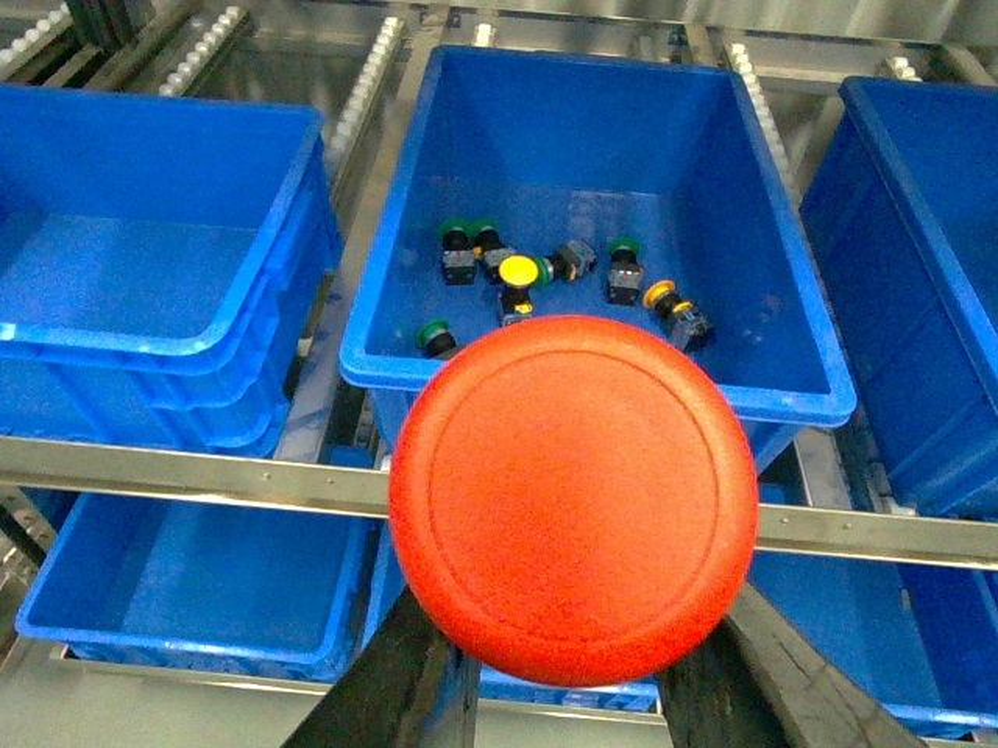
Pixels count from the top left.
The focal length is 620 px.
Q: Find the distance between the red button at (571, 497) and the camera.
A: 6.3 centimetres.
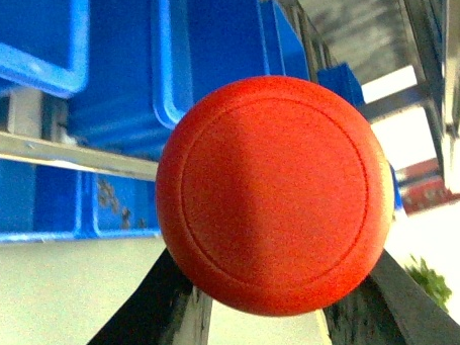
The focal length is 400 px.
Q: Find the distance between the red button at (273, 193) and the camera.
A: 6.4 centimetres.
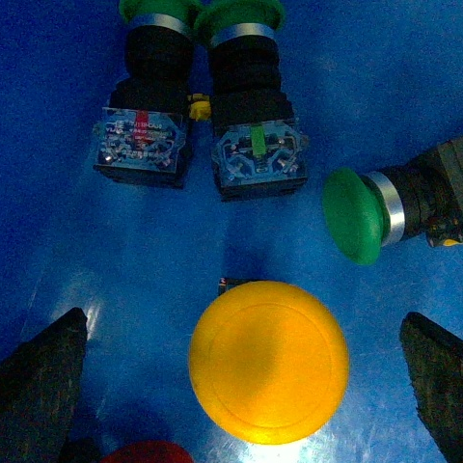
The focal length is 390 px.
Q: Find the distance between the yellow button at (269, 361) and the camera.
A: 8.8 centimetres.
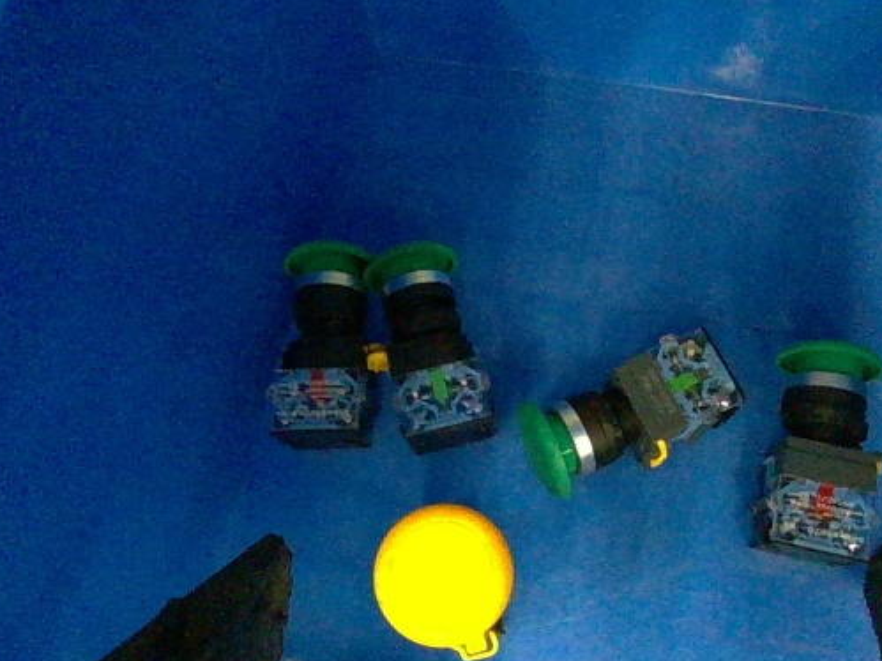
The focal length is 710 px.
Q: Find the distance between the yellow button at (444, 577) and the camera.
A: 19.1 centimetres.
